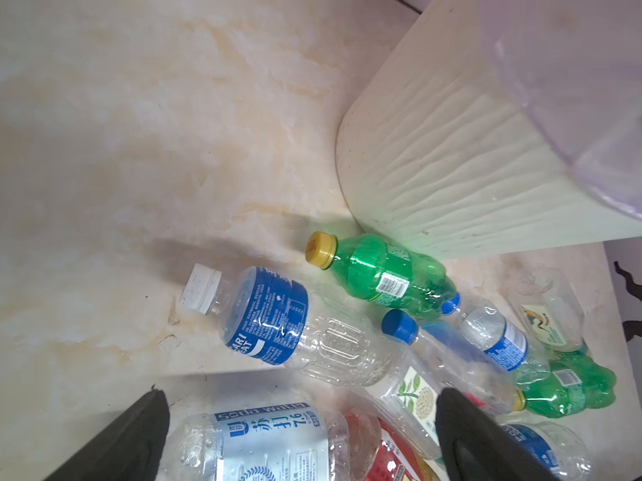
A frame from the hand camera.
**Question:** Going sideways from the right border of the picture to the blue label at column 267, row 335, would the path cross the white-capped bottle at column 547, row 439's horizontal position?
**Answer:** yes

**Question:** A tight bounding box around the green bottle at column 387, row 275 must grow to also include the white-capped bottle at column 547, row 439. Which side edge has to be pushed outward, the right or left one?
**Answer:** right

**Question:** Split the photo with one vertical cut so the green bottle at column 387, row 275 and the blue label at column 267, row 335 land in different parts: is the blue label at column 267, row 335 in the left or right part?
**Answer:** left

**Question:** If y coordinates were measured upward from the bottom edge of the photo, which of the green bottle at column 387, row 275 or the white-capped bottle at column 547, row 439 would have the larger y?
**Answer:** the green bottle

